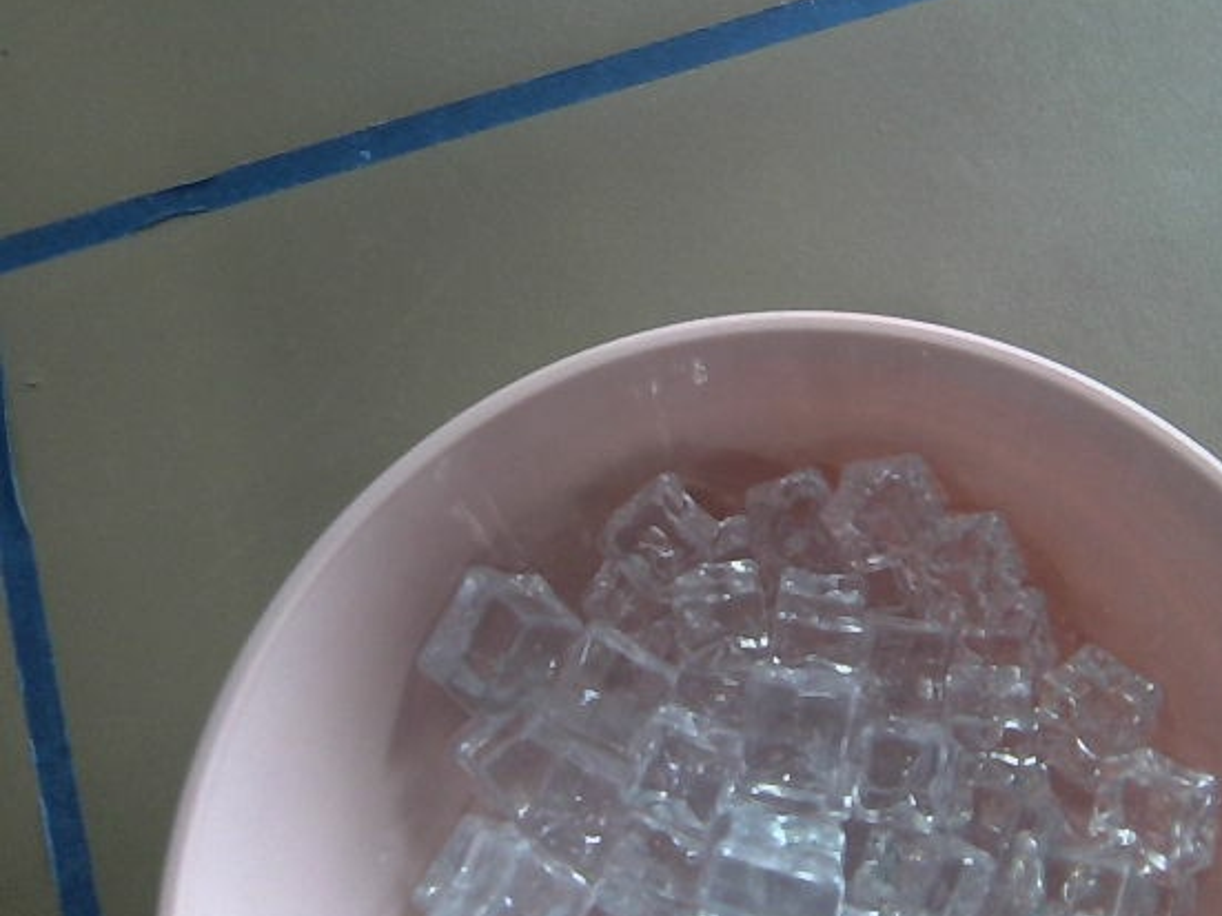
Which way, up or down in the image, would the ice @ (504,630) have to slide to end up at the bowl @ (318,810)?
Down.
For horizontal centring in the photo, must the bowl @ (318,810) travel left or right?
Right.
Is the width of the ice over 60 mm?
Nope.
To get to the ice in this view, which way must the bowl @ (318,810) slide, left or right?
Right.
